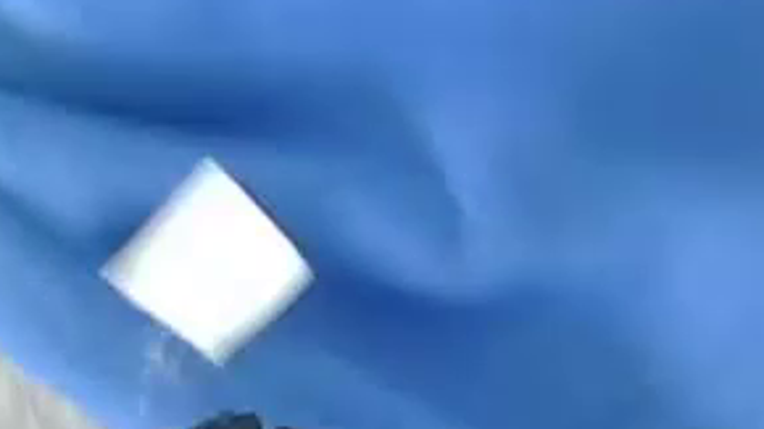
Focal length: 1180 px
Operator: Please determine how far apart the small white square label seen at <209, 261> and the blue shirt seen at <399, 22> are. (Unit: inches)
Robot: 1.9 inches
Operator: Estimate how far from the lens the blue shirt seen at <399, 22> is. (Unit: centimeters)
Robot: 16.3 centimeters
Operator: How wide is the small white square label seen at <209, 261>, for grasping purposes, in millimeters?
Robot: 25 millimeters
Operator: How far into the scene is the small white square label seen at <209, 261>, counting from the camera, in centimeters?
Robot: 18.4 centimeters
